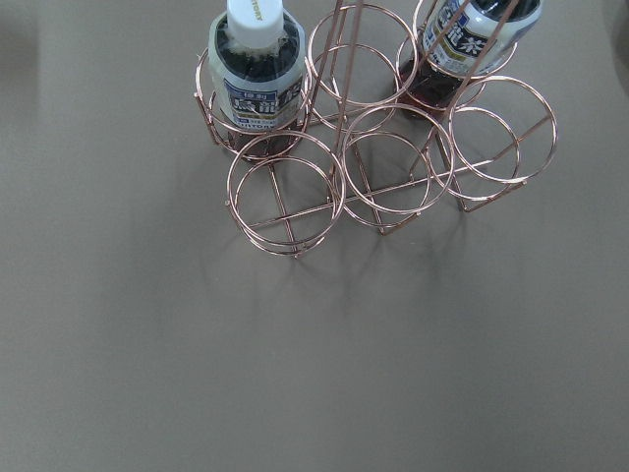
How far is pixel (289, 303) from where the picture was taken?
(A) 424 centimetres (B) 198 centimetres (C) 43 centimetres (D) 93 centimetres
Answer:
(C)
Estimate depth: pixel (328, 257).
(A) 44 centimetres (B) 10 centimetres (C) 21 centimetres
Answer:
(A)
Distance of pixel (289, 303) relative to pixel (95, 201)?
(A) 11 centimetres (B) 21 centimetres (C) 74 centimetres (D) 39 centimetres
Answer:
(B)
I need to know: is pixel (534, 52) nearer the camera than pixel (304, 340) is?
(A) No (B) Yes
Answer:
(A)
